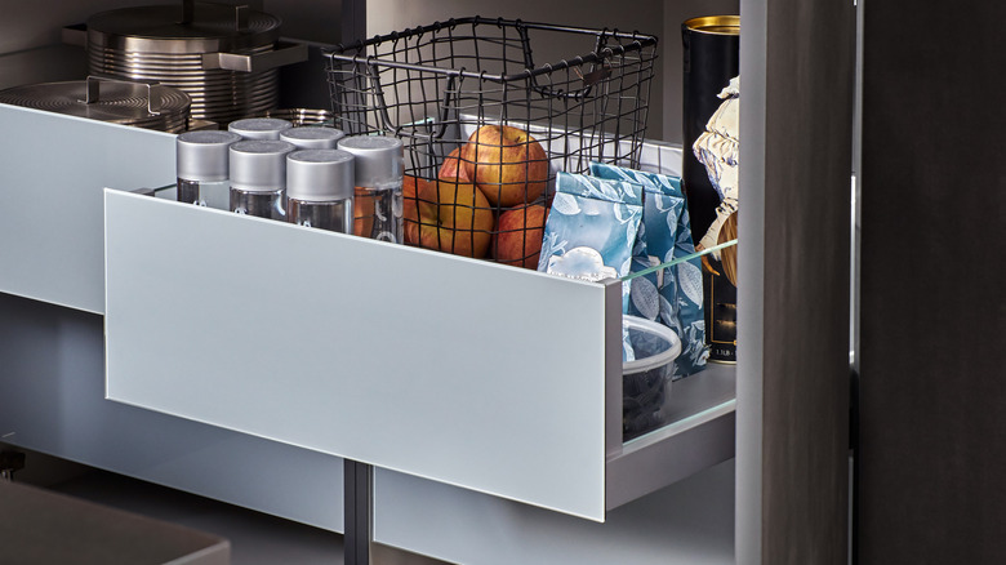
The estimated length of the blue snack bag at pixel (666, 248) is 0.5 ft.
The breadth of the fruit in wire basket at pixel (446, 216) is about 0.3 ft.
